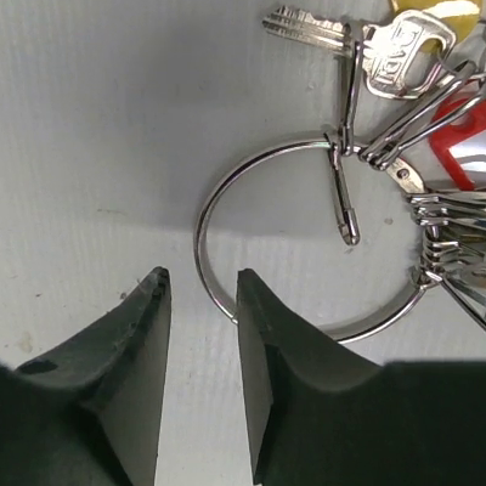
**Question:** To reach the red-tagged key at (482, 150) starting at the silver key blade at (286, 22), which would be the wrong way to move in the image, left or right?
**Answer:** left

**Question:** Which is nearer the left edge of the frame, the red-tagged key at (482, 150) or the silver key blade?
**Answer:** the silver key blade

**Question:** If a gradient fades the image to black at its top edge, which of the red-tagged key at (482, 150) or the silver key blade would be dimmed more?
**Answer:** the silver key blade

